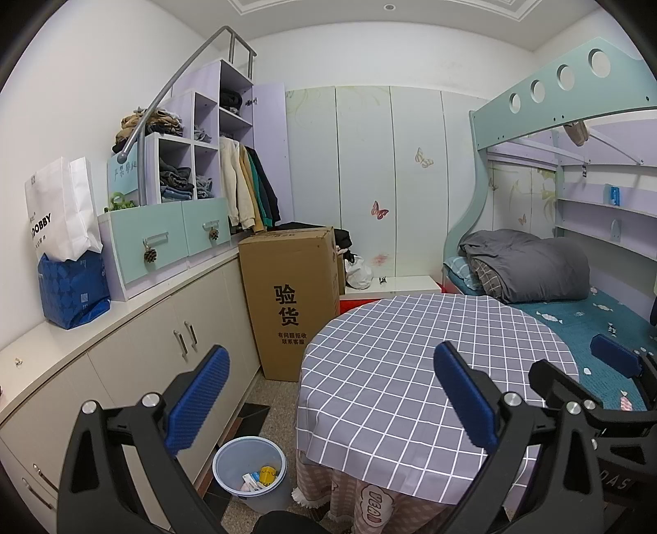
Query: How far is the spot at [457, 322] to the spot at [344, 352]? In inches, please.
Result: About 11.1 in
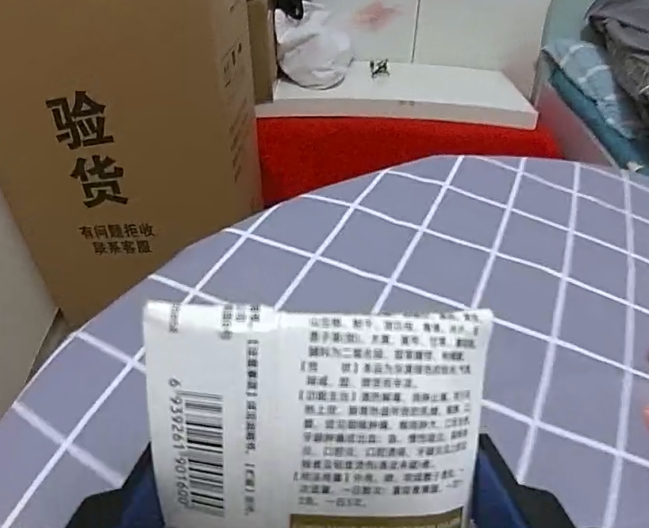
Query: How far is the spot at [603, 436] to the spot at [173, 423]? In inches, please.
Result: About 5.4 in
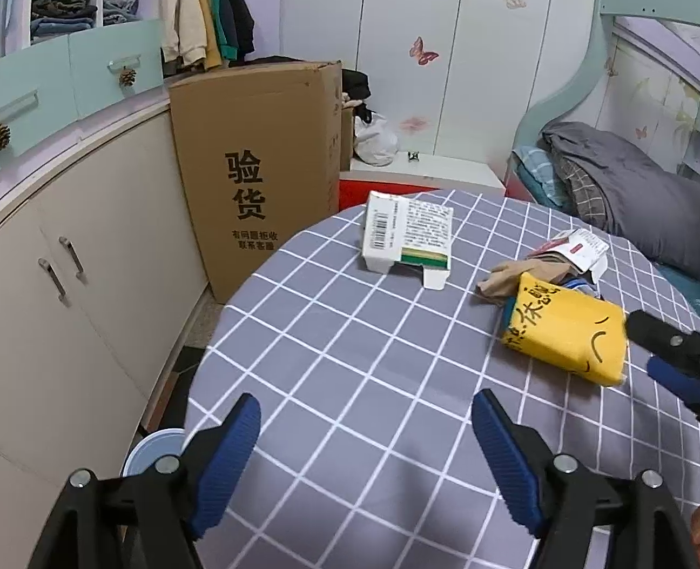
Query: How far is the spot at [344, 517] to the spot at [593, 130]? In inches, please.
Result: About 66.9 in
